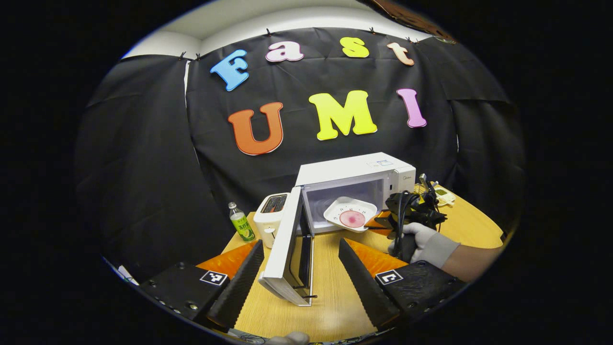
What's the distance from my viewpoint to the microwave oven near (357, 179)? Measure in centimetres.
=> 44.0
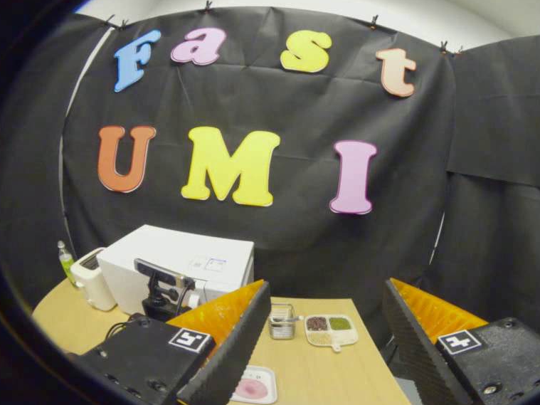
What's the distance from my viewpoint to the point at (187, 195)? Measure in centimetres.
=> 83.5
